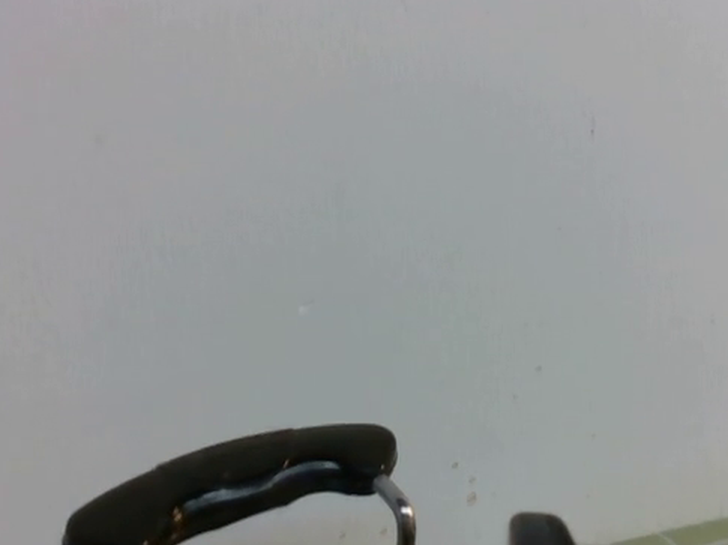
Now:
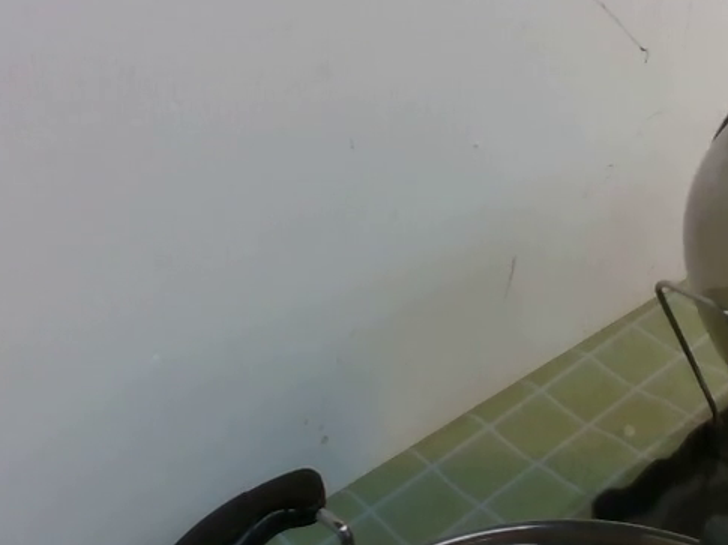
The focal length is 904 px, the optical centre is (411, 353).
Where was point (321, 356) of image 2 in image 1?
[500, 379]
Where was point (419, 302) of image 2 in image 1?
[632, 355]
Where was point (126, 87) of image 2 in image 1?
out of view
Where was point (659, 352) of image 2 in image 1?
out of view
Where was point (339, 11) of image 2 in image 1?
out of view
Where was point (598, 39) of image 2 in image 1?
out of view
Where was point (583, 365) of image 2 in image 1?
out of view
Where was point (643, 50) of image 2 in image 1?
out of view
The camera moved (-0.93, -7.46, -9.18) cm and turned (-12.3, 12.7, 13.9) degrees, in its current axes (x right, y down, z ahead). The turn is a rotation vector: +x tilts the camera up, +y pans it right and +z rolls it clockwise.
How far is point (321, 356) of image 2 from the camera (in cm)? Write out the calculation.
Match in image 1: (500, 379)
Lens distortion: small
Corrected for the turn = (500, 379) rotated by (12.3, -12.7, -13.9) degrees = (279, 186)
Shift in y = 186 - 356 = -170 px
Pixels from centre = 186 - 353 = -167 px
Depth = (focal length * move down - pixels from centre * move ahead) / shift = (904 * (-7.46) - (-167) * (-9.18)) / (-170) = (-6743.84 - 1533.06) / (-170) = -8276.9 / (-170) = 48.7 cm
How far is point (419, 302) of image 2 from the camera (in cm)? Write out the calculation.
Match in image 1: (632, 355)
Lens distortion: small
Corrected for the turn = (632, 355) rotated by (12.3, -12.7, -13.9) degrees = (402, 132)
Shift in y = 132 - 302 = -170 px
Pixels from centre = 132 - 353 = -221 px
Depth = (focal length * move down - pixels from centre * move ahead) / shift = (904 * (-7.46) - (-221) * (-9.18)) / (-170) = (-6743.84 - 2028.78) / (-170) = -8772.62 / (-170) = 51.6 cm
